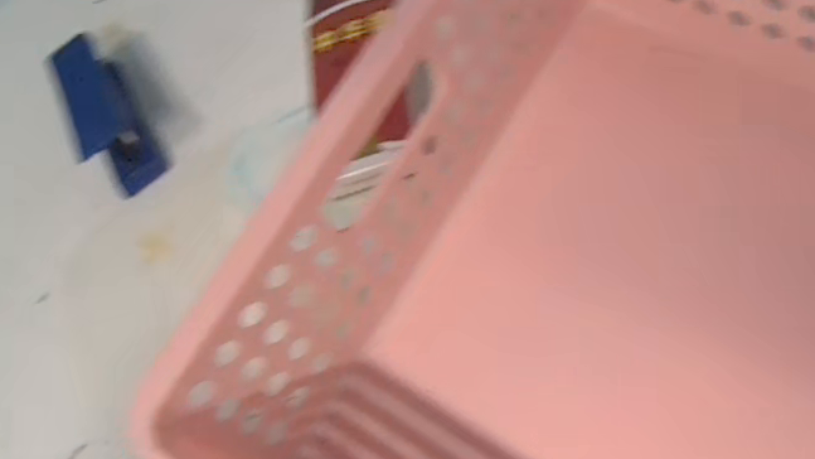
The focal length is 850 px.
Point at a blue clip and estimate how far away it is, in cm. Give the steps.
Pixel: (98, 100)
Opposite edges: (63, 45), (141, 190)
Span in pixels = √((141 − 63)² + (190 − 45)²) = 165 px
Physical span ≈ 8.3 cm
Depth = focal length × physical span ÷ span in pixels = 850 × 8.3 ÷ 165 = 42.8 cm
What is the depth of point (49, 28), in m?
0.48
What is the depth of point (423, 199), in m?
0.34
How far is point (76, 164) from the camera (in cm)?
43.7
